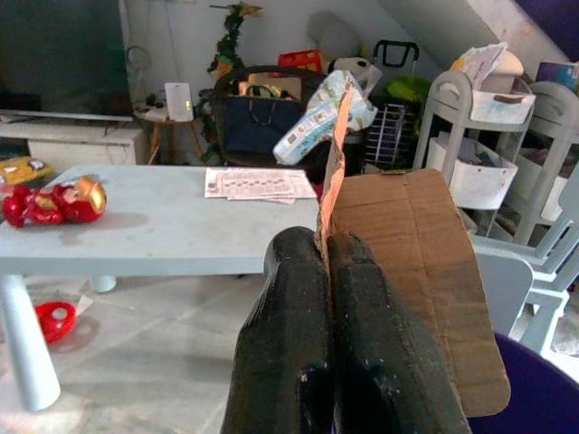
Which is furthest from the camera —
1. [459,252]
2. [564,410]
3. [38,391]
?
[38,391]

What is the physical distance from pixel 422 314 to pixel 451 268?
2.0 cm

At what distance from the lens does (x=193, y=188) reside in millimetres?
1041

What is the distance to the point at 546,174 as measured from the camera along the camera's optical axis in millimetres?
1293

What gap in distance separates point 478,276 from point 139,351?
3.813ft

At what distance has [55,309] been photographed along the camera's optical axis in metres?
1.151

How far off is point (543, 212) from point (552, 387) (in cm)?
113.4

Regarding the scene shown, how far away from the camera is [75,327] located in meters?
1.155

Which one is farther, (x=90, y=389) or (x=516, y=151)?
(x=516, y=151)

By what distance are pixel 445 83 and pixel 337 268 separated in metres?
1.572

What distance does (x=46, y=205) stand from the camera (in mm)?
792

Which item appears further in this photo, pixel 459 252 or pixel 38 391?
pixel 38 391

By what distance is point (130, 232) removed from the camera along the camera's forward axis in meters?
0.828

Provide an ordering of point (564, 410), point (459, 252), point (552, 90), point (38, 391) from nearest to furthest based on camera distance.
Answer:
point (459, 252) < point (564, 410) < point (38, 391) < point (552, 90)

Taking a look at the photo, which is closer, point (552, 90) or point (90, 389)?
point (90, 389)

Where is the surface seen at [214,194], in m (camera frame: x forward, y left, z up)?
(1.016, 0.211, 0.063)

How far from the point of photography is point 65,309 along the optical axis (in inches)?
46.05

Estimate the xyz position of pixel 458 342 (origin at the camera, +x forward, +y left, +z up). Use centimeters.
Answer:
(11.8, -5.4, -4.0)

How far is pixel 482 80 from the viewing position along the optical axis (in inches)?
47.84

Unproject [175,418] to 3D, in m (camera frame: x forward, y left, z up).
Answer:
(0.927, 0.293, -0.507)

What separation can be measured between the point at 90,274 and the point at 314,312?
0.822 meters

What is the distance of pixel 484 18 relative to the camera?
1334 millimetres

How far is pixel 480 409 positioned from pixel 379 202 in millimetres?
81
